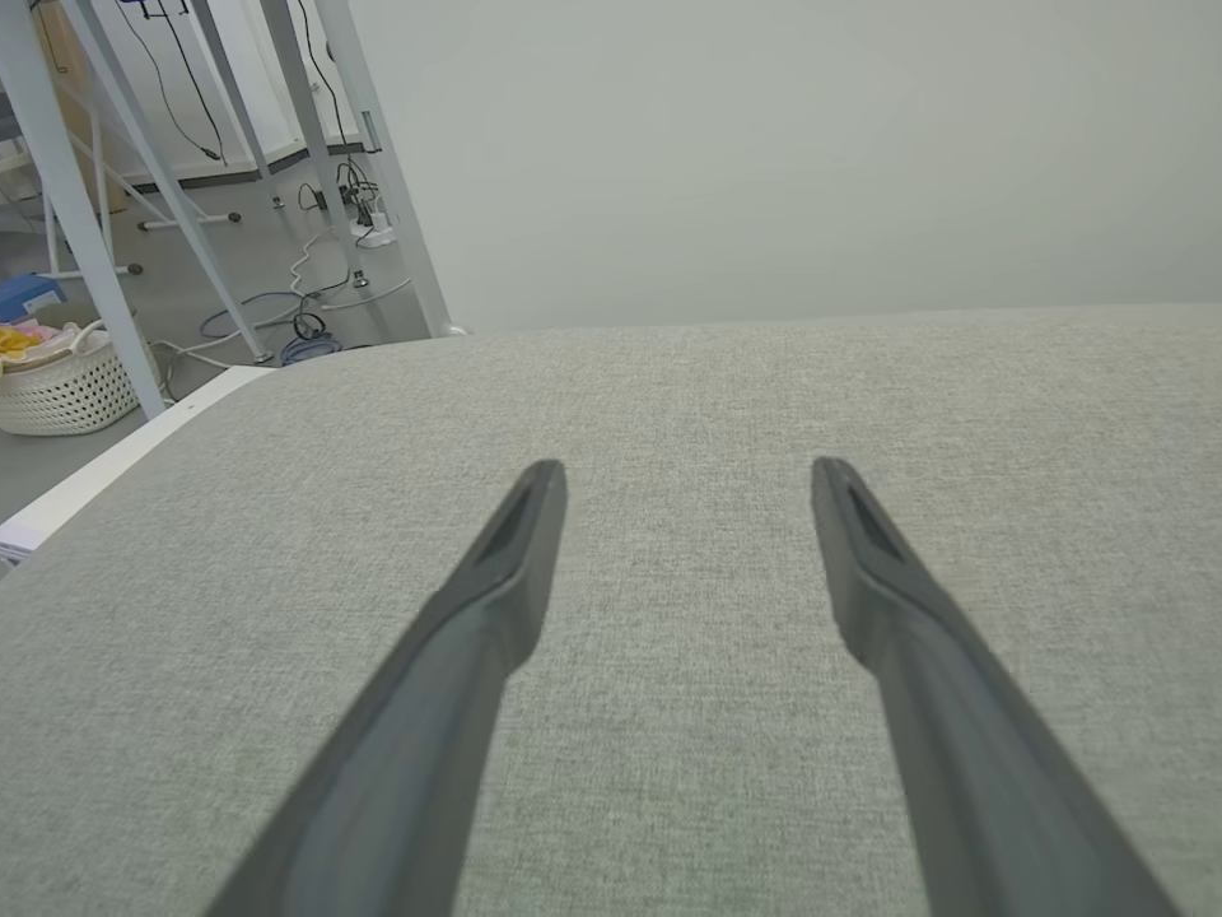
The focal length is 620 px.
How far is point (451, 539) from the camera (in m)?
0.229
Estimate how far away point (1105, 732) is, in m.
0.148
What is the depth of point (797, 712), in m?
0.162
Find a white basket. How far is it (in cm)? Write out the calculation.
Pixel: (60, 396)
Edge pixels: (41, 360), (60, 435)
Size in pixels = √((60 − 41)² + (435 − 360)²) = 77 px
Physical size ≈ 12.7 cm
Depth = focal length × physical size / size in pixels = 620 × 12.7 / 77 = 102.3 cm
